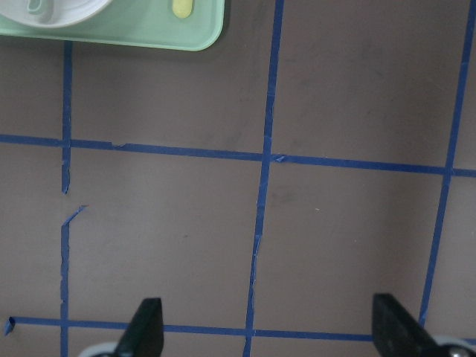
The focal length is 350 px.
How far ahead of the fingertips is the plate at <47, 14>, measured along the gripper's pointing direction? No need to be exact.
10 in
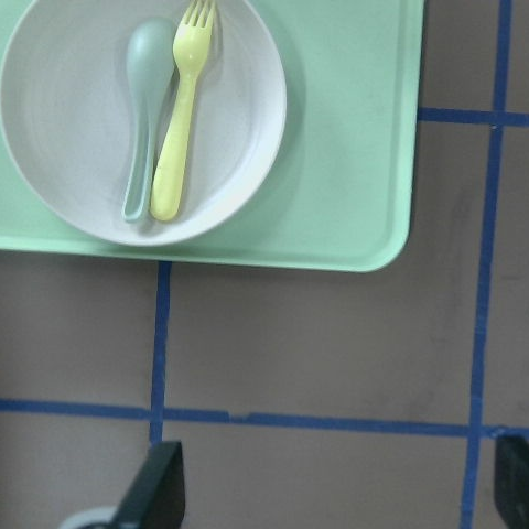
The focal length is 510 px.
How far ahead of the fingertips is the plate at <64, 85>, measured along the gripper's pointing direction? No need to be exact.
9 in
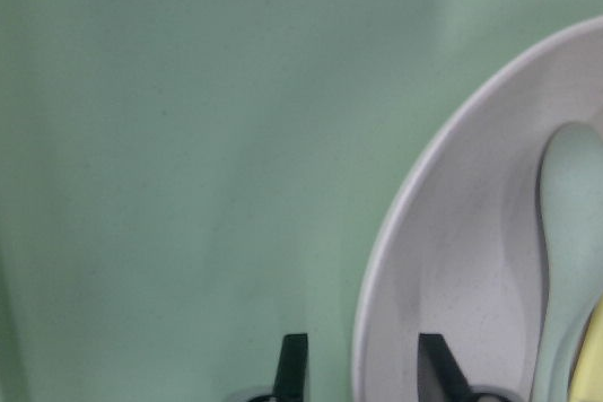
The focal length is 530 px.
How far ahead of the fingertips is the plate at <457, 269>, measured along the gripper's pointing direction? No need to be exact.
2 in
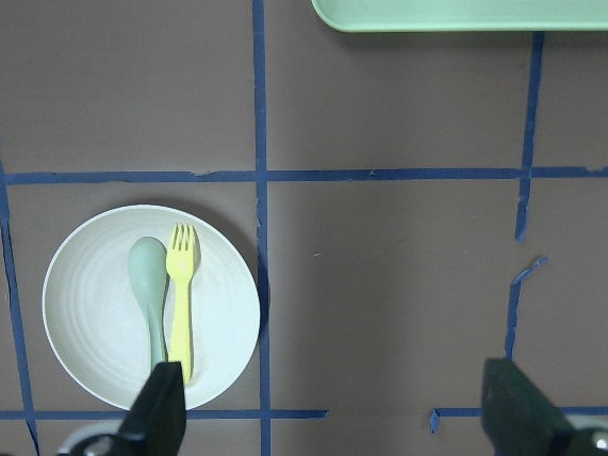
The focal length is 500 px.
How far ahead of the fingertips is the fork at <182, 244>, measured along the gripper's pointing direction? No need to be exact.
11 in
